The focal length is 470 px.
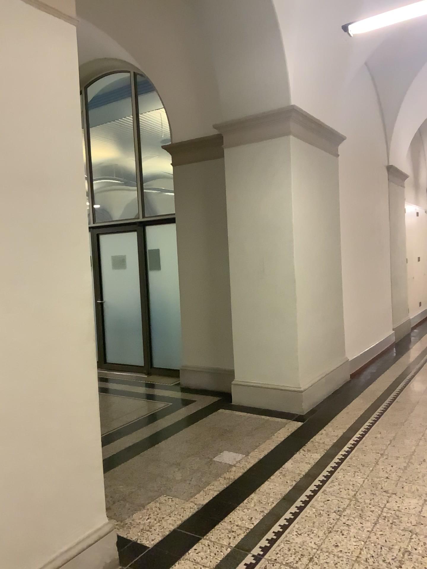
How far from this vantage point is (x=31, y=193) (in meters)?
2.09

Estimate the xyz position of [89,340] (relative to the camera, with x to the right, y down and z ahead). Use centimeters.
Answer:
(-62, 31, 238)

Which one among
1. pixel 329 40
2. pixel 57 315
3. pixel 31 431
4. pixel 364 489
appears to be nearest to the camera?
pixel 31 431

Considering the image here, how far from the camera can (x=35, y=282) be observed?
2.10m

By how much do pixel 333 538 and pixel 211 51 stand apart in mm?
4414

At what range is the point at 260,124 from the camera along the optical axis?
188 inches

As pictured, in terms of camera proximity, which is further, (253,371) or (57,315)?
(253,371)

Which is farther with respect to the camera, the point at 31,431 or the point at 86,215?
the point at 86,215

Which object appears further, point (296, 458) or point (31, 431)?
point (296, 458)

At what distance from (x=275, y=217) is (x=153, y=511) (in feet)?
9.47

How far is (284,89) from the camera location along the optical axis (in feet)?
14.9

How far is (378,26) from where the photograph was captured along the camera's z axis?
2.91m

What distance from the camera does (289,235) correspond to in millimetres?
4676

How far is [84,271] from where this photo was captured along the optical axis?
7.69 ft

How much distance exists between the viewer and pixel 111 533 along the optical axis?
7.99 ft

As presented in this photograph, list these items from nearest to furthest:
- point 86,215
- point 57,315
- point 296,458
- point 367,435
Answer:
point 57,315, point 86,215, point 296,458, point 367,435

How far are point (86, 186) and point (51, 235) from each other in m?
0.35

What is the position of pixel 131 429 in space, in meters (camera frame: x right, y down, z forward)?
(-0.75, 1.40, 4.39)

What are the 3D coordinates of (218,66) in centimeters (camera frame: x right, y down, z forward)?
(6, -218, 488)

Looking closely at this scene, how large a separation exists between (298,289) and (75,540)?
3122 mm

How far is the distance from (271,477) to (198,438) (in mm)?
980

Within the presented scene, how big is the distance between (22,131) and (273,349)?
11.2ft

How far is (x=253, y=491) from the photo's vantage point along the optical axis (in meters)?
3.14
